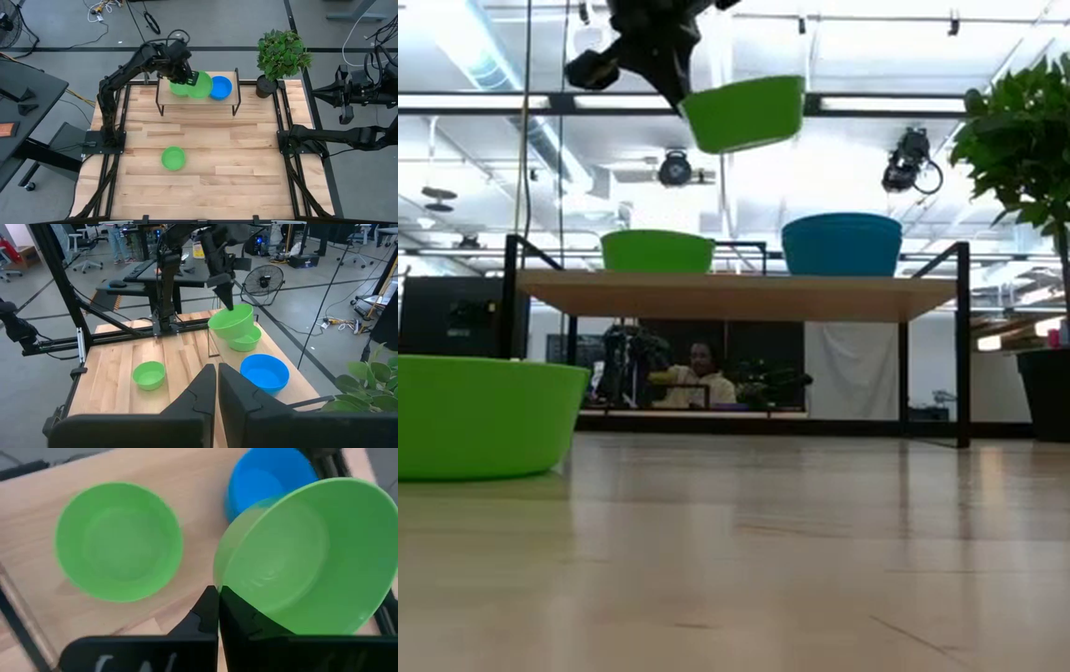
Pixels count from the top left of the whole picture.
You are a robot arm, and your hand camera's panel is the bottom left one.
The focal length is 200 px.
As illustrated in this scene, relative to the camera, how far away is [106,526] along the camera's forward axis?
22.3cm

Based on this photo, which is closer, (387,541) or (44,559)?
(387,541)

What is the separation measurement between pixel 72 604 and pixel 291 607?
8.92 inches

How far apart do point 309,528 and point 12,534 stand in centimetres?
28.1

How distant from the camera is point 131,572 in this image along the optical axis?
0.23m

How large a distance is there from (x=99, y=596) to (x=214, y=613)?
6.18 inches

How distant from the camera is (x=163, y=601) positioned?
0.839 feet

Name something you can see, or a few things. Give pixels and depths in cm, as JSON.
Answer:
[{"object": "blue bowl", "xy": [267, 476], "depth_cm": 28.2}]

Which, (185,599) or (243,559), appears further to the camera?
(185,599)

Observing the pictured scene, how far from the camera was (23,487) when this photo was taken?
0.21 meters

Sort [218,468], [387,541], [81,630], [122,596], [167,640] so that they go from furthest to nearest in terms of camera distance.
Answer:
[218,468]
[81,630]
[122,596]
[387,541]
[167,640]

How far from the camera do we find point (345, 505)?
0.12 meters

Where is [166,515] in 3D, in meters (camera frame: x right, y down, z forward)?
(-0.037, -0.051, 0.220)

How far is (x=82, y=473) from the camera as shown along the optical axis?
0.23 meters

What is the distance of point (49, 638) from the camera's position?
216 millimetres

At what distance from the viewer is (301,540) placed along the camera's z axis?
0.488 feet

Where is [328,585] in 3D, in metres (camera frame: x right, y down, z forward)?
(0.101, 0.019, 0.157)

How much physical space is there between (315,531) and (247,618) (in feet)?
0.37
